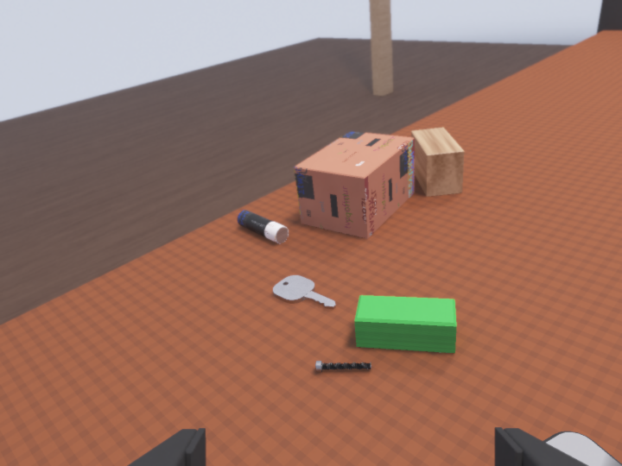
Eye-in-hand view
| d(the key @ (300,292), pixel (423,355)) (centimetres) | 9.3 |
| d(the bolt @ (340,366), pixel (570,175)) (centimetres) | 30.5 |
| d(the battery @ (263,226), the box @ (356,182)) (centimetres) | 8.4 |
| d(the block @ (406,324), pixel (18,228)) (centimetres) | 231.9 |
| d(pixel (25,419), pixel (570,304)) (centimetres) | 30.9 |
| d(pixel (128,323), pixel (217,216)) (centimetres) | 176.2 |
